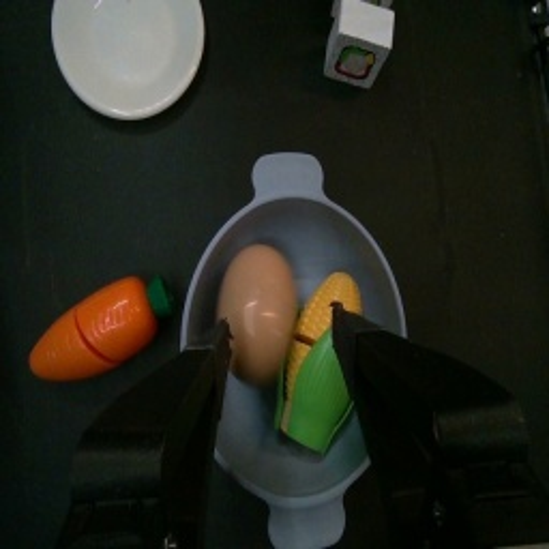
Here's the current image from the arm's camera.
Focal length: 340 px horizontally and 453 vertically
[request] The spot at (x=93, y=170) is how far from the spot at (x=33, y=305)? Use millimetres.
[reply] 82 mm.
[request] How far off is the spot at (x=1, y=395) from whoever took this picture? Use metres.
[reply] 0.222 m.
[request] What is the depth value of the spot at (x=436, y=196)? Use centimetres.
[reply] 27.3 cm.
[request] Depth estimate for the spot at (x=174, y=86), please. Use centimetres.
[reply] 24.7 cm.
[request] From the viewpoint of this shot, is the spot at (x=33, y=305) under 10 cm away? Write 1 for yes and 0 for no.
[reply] 0
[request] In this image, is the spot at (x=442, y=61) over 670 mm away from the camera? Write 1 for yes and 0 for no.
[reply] 0
